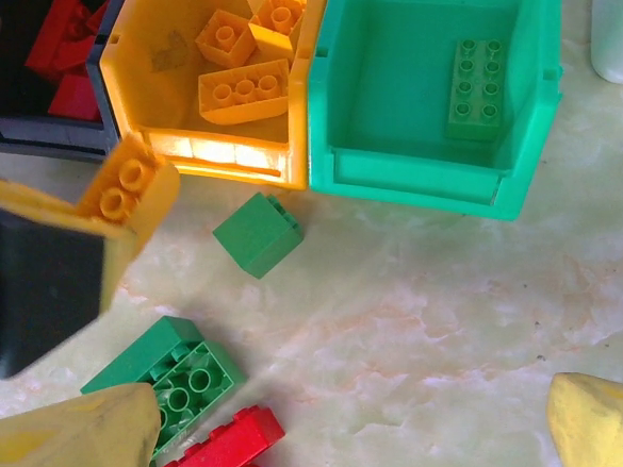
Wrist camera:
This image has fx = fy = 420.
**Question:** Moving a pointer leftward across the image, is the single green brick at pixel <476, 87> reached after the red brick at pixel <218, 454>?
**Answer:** no

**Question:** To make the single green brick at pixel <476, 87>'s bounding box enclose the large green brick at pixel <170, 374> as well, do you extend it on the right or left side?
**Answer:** left

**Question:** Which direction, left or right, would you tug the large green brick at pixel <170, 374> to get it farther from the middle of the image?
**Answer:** left

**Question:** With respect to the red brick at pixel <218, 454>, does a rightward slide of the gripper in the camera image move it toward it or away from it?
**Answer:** away from it

